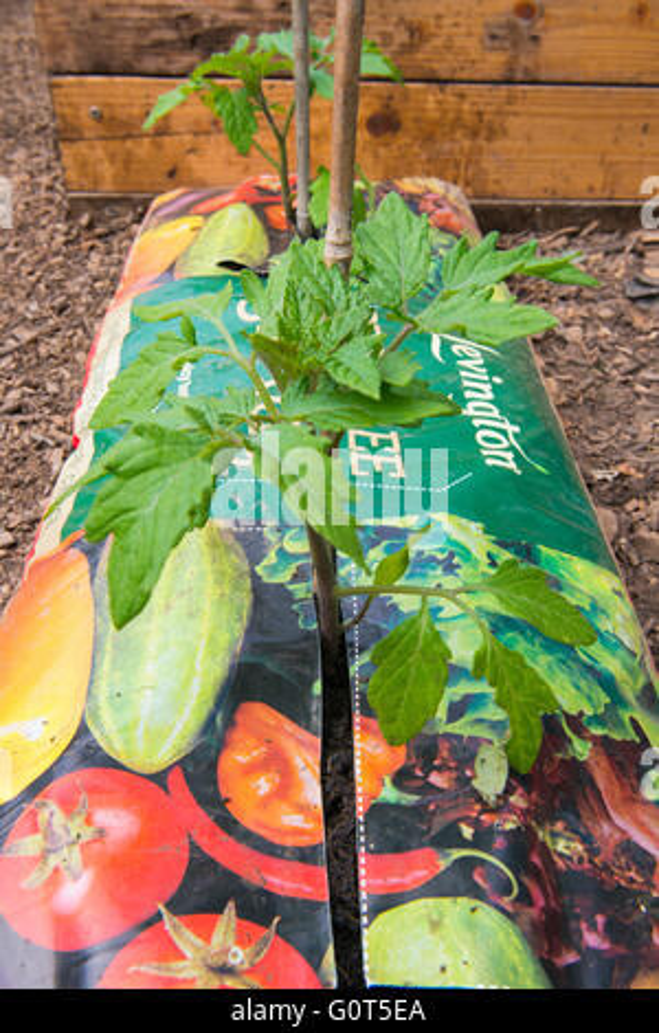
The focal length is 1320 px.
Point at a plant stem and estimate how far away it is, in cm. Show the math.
Location: (282, 157)
Opposite edges: (262, 91), (293, 227)
Apparent size = sqrt((293 - 262)^2 + (227 - 91)^2) = 139 px
Physical size ≈ 14.0 cm
Depth = focal length * physical size / apparent size = 1320 * 14.0 / 139 = 132.9 cm
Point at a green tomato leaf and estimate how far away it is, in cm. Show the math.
Location: (150, 508)
Opposite edges: (113, 618), (176, 431)
Apparent size = sqrt((176 - 113)^2 + (618 - 431)^2) = 197 px
Physical size ≈ 10.7 cm
Depth = focal length * physical size / apparent size = 1320 * 10.7 / 197 = 71.7 cm
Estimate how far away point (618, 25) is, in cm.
172.3
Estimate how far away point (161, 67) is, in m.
1.767
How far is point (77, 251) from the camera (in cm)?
192.2
